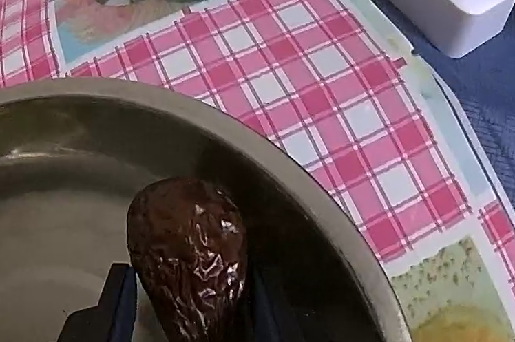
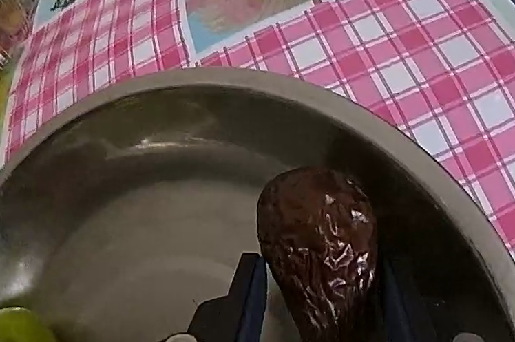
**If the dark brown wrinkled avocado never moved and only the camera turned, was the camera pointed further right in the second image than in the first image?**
No

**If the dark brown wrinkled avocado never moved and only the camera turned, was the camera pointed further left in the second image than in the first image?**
Yes

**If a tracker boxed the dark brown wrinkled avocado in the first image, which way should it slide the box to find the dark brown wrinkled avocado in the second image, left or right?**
Right

